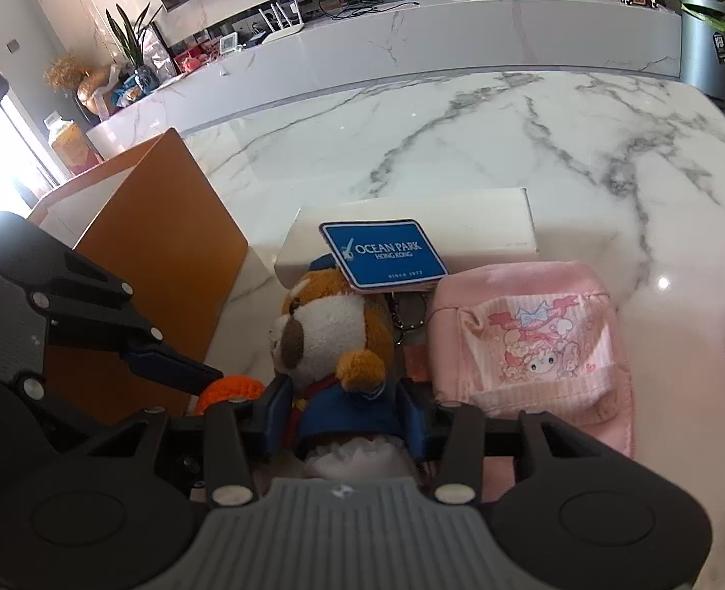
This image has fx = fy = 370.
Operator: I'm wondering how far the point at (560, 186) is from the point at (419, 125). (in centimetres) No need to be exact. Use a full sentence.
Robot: The straight-line distance between the point at (419, 125) and the point at (560, 186) is 16 centimetres.
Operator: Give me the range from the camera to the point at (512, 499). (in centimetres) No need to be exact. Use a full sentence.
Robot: The z-distance from the camera to the point at (512, 499) is 5 centimetres.
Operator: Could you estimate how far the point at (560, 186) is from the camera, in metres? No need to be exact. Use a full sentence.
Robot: Measured from the camera, the point at (560, 186) is 0.25 metres away.
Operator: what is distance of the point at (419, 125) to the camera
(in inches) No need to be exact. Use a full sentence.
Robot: The point at (419, 125) is at a depth of 14 inches.
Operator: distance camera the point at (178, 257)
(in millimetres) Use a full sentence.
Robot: Along the camera's viewing axis, the point at (178, 257) is 220 millimetres out.
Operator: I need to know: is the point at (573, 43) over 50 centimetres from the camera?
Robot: Yes.
